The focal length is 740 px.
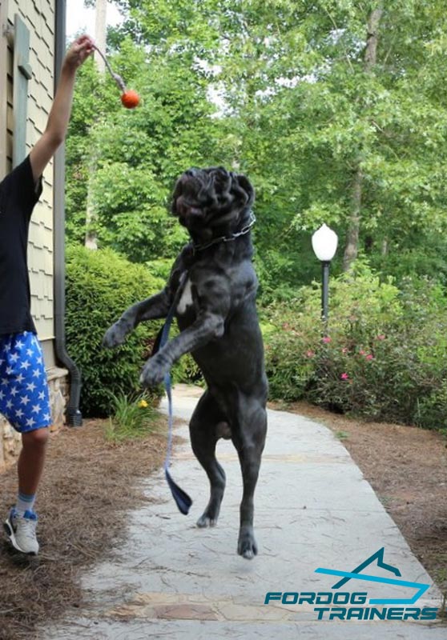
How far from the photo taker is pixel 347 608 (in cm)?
312

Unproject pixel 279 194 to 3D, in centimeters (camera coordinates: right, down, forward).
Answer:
(153, -347, 2031)

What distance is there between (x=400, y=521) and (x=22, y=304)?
2.75m

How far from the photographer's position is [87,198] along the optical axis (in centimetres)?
2025

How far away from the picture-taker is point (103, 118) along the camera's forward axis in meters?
20.1

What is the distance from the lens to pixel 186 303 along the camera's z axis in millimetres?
3357

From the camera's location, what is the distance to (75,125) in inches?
869

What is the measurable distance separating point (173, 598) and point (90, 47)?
2.41m

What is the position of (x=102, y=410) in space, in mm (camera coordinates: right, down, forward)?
(-1287, 964, 7840)

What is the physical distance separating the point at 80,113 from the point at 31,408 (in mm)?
19418

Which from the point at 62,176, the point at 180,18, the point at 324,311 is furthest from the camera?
the point at 180,18

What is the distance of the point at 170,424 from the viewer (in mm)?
3529

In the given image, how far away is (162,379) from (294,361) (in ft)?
24.0

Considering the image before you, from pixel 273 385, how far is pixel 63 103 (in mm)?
7616

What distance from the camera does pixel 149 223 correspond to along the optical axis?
1811 cm

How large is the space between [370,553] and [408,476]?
2199mm

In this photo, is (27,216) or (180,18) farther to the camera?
(180,18)

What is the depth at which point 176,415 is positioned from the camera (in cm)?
841

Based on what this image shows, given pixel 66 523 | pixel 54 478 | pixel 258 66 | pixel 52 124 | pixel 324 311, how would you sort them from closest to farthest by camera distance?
pixel 52 124 < pixel 66 523 < pixel 54 478 < pixel 324 311 < pixel 258 66

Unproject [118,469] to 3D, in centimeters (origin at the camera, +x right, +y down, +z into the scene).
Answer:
(-79, 114, 562)

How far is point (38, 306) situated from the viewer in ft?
22.0

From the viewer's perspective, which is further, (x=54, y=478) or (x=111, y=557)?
(x=54, y=478)
